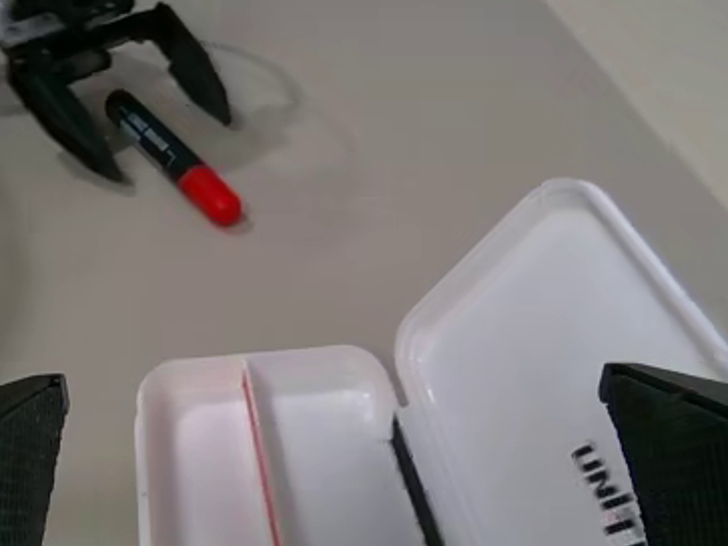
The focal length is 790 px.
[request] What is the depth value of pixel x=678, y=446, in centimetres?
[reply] 8.9 centimetres
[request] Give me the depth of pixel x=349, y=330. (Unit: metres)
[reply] 0.313 metres
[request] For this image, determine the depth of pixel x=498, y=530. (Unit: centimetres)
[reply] 22.2 centimetres
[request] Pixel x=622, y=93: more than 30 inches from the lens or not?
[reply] no
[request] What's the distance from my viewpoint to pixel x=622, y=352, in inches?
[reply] 8.4 inches
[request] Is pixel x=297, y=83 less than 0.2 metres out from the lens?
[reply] no
